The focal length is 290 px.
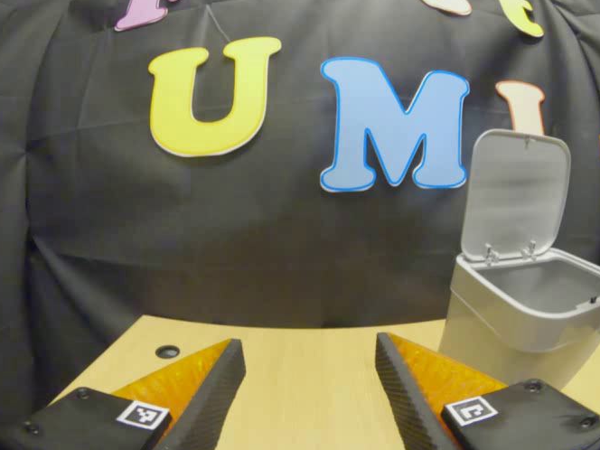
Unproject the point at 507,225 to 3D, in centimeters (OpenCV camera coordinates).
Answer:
(32.7, 0.5, 37.3)

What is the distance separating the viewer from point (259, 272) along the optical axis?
673mm

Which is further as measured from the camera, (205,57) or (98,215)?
(98,215)

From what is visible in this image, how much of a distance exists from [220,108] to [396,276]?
2.001 feet

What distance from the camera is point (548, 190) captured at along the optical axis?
34.9 cm

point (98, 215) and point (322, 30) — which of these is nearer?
point (322, 30)

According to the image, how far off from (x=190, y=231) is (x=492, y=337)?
0.64 metres

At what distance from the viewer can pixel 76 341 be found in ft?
2.52

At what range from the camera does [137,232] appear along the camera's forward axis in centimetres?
67.0

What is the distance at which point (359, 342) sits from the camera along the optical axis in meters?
0.63

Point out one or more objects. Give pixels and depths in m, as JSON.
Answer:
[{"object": "pale wooden desktop", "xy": [306, 422], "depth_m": 0.382}, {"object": "garbage bin", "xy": [523, 323], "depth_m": 0.206}]

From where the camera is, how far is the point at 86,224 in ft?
2.22

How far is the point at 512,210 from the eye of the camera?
36.6 centimetres

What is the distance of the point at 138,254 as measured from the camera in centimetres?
68.3

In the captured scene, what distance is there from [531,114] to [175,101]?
3.124 feet

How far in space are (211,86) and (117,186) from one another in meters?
0.38

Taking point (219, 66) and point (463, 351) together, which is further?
point (219, 66)

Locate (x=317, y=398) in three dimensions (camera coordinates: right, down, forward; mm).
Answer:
(31, 364, 442)
